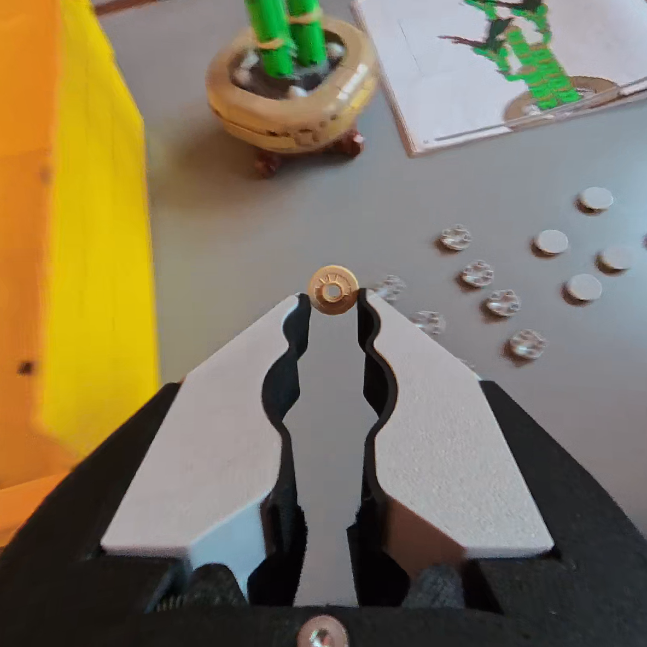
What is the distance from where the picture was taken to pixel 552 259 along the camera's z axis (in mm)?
242

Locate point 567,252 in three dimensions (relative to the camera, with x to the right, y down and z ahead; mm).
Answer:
(136, -39, 242)

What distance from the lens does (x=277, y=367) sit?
0.101 metres

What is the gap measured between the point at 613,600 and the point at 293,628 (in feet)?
0.137

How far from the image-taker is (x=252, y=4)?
0.226m

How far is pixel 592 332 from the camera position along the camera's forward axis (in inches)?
8.66

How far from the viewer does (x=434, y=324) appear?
0.765 ft

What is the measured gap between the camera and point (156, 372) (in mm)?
241

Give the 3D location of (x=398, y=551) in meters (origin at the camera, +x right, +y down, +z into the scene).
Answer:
(0.013, 0.038, 0.071)

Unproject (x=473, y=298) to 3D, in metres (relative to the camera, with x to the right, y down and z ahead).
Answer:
(0.083, -0.013, 0.239)

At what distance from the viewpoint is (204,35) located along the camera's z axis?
1.241 feet

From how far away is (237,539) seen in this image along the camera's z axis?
67 millimetres

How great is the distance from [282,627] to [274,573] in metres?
0.162

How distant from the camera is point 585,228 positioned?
24.7cm
